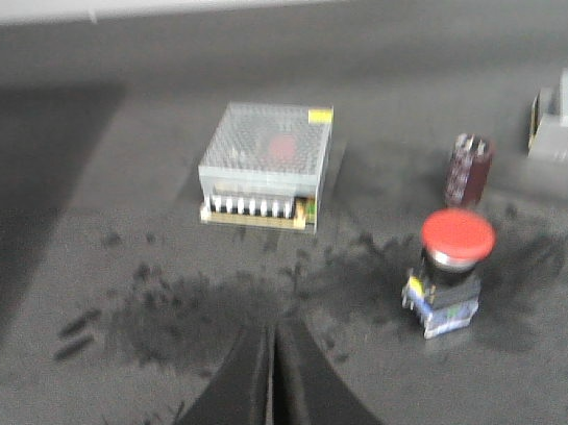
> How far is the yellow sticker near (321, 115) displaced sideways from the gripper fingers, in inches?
Around 2.0 in to the right.
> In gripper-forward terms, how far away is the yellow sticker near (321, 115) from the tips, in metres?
0.372 m along the approach axis.
